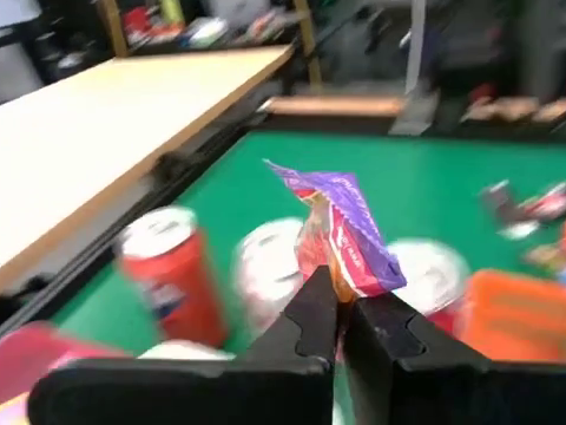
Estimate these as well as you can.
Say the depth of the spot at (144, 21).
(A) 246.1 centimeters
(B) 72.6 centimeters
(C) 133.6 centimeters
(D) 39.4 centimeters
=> A
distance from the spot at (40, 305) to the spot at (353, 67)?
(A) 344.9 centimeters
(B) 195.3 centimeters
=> A
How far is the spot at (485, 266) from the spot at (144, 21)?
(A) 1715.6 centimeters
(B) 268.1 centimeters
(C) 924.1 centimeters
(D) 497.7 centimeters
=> B
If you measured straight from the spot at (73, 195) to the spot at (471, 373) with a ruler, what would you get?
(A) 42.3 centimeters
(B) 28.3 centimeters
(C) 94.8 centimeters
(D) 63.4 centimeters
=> D
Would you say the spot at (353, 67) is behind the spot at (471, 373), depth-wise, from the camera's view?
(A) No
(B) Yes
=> B
